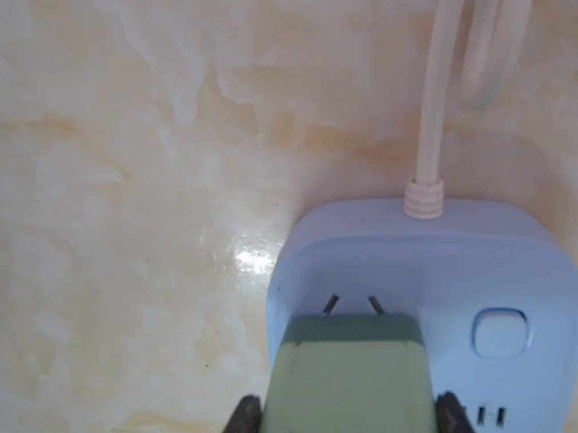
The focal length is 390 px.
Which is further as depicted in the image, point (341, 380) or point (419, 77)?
point (419, 77)

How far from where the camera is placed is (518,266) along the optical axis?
100 mm

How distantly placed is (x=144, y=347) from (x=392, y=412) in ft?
0.412

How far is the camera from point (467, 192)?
123 mm

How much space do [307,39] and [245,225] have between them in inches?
2.50

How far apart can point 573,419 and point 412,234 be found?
0.126 metres

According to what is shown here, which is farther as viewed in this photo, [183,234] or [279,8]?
[183,234]

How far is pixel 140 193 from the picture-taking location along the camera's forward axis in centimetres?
14.6

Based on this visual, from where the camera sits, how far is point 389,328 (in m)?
0.102

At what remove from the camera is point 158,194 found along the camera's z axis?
0.475 feet

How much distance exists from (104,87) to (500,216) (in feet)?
0.430

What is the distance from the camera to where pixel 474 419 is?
0.390ft

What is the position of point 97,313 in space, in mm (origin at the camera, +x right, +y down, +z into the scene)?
(-76, 37, 173)

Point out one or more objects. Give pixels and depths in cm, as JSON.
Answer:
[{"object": "pale green plug", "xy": [353, 409], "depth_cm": 8.4}, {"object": "light blue socket block", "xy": [453, 261], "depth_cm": 10.2}]

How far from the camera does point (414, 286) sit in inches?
4.15

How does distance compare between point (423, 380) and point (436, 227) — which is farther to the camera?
point (436, 227)

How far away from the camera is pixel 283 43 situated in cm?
11.6

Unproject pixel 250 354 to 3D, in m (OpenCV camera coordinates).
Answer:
(-0.015, 0.054, 0.168)
